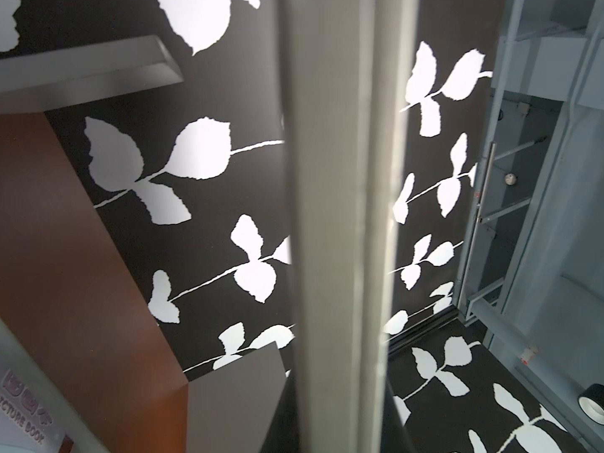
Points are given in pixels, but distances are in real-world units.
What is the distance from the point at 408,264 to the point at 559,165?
1792 millimetres

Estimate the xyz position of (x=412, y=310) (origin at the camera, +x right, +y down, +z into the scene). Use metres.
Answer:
(0.333, 0.234, 0.838)

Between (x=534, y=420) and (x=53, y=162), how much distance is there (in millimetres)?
1005

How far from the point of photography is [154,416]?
10.41 inches

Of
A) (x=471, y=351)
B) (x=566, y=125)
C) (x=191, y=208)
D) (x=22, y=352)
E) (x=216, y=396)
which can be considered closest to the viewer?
(x=22, y=352)

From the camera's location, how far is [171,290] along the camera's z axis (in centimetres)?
51.4

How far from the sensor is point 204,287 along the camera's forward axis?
53.3cm

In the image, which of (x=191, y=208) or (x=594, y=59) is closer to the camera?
(x=191, y=208)

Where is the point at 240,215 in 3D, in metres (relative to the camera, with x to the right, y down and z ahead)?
(-0.101, -0.018, 0.486)

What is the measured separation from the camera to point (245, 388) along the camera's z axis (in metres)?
0.342

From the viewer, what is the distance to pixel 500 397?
2.364ft

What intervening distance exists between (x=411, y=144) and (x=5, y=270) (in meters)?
0.556

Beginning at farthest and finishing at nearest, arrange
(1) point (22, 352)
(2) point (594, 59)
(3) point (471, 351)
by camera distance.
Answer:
(2) point (594, 59), (3) point (471, 351), (1) point (22, 352)

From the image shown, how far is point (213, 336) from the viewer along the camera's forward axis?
60.3cm

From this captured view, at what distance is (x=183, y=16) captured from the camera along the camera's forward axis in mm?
333

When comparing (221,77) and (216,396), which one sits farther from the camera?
(221,77)

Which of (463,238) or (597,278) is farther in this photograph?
(597,278)

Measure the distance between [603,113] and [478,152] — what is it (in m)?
1.600

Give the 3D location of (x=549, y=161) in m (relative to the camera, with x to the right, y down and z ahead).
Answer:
(1.679, -0.411, 1.758)

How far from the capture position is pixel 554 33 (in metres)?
1.468

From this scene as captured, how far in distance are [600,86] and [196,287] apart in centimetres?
203.6

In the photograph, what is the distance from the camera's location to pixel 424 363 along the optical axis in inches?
32.50

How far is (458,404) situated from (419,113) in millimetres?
701
